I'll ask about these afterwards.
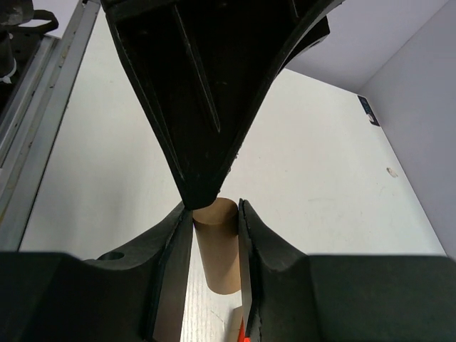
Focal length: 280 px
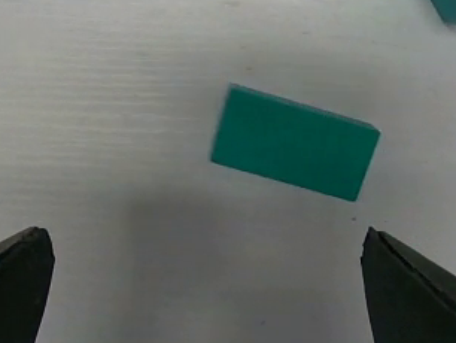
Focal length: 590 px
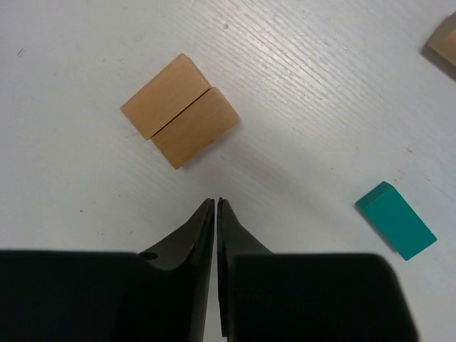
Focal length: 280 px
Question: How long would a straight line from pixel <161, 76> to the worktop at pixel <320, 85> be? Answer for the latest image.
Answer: ~9.8 cm

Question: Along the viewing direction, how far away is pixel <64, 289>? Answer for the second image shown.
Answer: ~21.2 cm

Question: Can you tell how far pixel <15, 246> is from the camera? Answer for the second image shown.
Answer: ~13.1 cm

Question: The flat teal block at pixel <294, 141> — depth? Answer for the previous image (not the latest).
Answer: ~18.5 cm

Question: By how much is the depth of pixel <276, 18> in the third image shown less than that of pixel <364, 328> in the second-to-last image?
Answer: 4.9 cm

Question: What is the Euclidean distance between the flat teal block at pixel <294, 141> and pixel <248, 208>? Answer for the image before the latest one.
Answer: ~3.2 cm

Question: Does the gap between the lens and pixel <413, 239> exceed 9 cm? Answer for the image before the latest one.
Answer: yep

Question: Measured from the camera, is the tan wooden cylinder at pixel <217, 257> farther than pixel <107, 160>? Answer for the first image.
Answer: nope

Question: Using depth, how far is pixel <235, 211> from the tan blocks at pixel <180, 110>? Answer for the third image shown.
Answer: ~8.1 cm

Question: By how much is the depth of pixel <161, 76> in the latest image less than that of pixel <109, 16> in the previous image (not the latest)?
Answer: 2.8 cm

